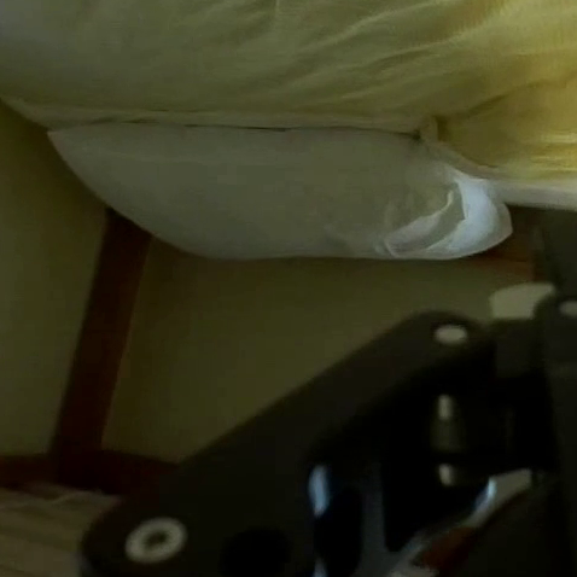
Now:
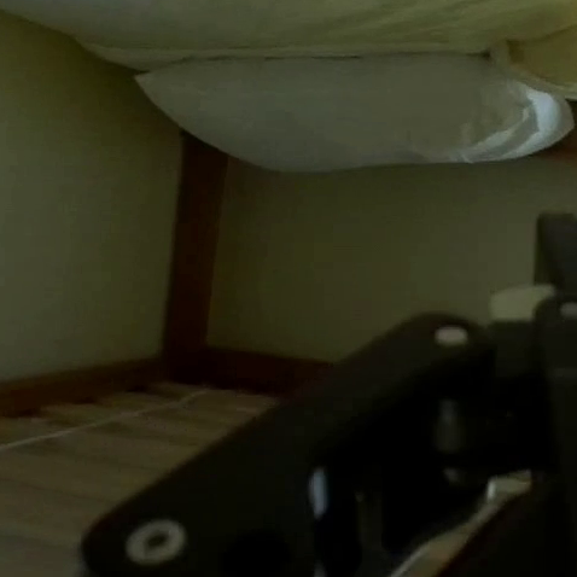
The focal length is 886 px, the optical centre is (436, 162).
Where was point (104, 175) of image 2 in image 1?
[7, 243]
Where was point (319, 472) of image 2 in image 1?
on the gripper
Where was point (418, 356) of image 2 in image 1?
on the gripper
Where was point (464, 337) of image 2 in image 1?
on the gripper
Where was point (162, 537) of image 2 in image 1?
on the gripper
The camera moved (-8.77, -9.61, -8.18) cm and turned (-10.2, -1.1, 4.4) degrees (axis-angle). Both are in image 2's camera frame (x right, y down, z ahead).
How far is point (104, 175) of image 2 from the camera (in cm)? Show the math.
Match in image 1: (7, 243)
Lens distortion: small
With the camera's turn undone = (7, 243) rotated by (10.2, 1.1, -4.4) degrees = (31, 117)
Parallax in x = 31 - 104 = -73 px
Pixels from centre = 31 - 436 = -405 px
Depth = (focal length * move right - pixels from centre * move ahead) / parallax = (886 * (-8.77) - (-405) * (-8.18)) / (-73) = (-7770.22 - 3312.9) / (-73) = -11083.12 / (-73) = 151.8 cm
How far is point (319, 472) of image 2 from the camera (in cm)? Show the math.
Match in image 1: it moves with the camera, so can't triangulate
Depth ~ 9.4 cm
